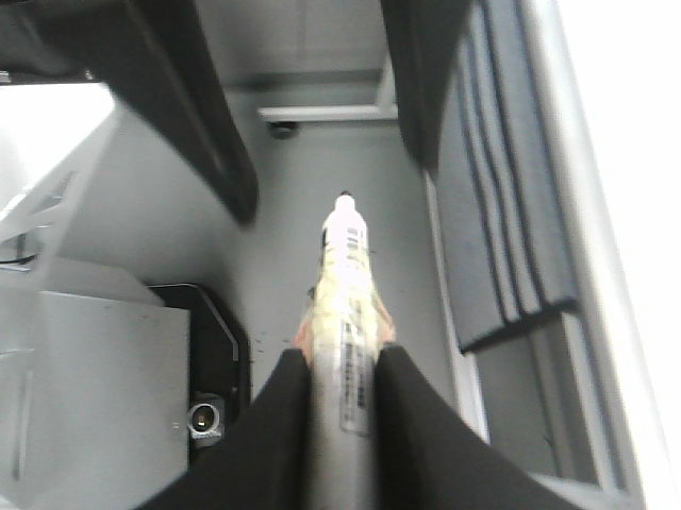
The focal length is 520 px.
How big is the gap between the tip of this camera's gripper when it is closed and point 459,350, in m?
0.591

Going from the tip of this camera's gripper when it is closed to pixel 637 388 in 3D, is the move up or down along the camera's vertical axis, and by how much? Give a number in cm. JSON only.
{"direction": "down", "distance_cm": 4.7}

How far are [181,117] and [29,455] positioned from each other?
52.2 centimetres

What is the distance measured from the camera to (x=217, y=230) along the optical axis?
1161mm

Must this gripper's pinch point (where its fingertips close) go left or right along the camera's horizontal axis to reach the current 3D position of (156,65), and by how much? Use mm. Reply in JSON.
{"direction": "left", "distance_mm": 39}

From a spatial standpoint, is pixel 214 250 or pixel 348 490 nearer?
pixel 348 490

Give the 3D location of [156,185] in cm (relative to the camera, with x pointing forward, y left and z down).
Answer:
(118.6, 42.6, -13.2)

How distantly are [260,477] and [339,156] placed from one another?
1189 mm

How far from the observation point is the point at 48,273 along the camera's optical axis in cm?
54.4

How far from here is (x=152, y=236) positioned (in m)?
1.146

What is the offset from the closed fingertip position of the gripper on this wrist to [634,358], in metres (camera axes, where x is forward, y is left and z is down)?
(0.171, -0.158, 0.031)

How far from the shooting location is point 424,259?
1.159 metres

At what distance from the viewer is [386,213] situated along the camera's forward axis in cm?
119.3

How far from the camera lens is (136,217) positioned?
45.60 inches

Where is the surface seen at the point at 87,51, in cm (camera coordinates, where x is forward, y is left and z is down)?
(10.6, 5.2, -3.9)

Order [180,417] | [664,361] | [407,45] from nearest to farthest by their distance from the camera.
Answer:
1. [407,45]
2. [664,361]
3. [180,417]

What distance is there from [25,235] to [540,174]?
0.465 m

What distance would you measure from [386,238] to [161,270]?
496 millimetres

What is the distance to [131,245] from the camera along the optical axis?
1.136 metres

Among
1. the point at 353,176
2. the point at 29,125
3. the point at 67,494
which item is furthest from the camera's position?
the point at 353,176

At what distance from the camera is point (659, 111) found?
0.296 m

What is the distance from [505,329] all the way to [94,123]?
1.362ft

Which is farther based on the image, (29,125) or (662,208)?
(29,125)

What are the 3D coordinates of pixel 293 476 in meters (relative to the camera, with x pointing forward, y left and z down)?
(0.081, 0.008, 0.036)

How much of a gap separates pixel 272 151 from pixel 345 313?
1.149 m

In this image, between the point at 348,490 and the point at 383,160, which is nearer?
the point at 348,490

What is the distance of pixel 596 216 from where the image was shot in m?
0.316
